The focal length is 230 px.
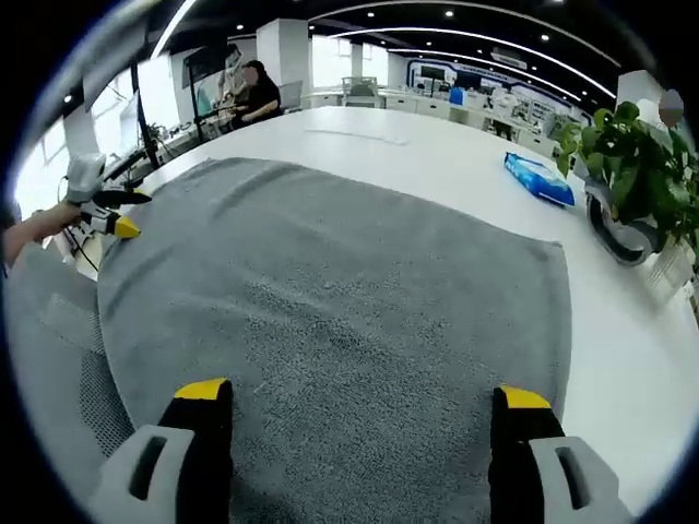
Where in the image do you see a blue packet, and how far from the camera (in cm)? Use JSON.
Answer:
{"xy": [538, 178], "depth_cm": 28.6}

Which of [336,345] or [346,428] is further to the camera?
[336,345]

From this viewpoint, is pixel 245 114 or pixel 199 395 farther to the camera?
pixel 245 114

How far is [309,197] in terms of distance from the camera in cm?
25.1

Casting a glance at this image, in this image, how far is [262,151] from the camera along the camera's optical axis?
1.358ft

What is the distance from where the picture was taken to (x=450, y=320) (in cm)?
14.3

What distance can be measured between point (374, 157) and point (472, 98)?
9.551ft

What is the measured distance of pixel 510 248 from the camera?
0.648 feet

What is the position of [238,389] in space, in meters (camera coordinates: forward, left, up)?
(0.109, 0.070, -0.065)

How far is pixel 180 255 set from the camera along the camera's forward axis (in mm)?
186

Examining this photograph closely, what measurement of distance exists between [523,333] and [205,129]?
228.3 centimetres

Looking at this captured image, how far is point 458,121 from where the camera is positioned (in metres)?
2.144

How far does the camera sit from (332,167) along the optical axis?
31.9cm

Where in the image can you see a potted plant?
[644,175]

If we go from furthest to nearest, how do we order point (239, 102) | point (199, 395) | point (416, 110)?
point (416, 110), point (239, 102), point (199, 395)

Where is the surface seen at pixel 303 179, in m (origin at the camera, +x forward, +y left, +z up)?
(0.288, 0.076, 0.133)

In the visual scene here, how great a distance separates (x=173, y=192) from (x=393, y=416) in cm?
48.7

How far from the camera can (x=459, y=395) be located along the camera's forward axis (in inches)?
4.28

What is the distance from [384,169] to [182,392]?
0.343 meters
